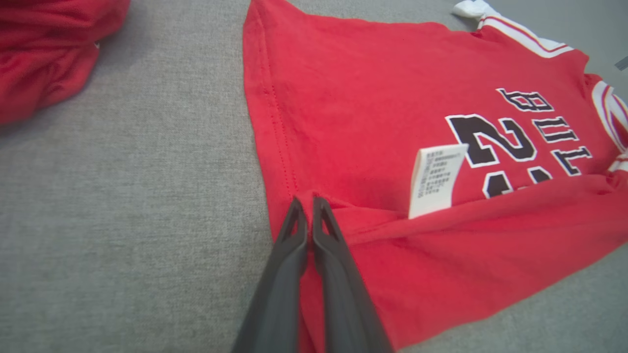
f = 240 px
Find the real distance, not the image one, between the spot at (492, 328) and the spot at (545, 312). Answer in mm. Reply in plain English. Answer: It's about 51 mm.
Which has the larger distance to the camera, the spot at (128, 131) or the spot at (492, 328)? Reply in plain English. Answer: My answer is the spot at (492, 328).
Camera-wise, the spot at (566, 81) or the spot at (161, 129), which is closer? Reply in plain English. Answer: Should be the spot at (161, 129).
Depth difference? the spot at (502, 83) vs. the spot at (128, 13). Answer in mm. Reply in plain English. Answer: Estimated 62 mm.
How far back from the lens is the spot at (545, 312)? Answer in mm. Reply in plain English. Answer: Somewhere near 153 mm.
Between the spot at (128, 13) and the spot at (161, 129), what's the distance? Answer in mm. Reply in plain English. Answer: The distance is about 95 mm.
I want to know how far the spot at (502, 83) is from the spot at (128, 131). Answer in mm. Reply in plain English. Answer: I get 282 mm.
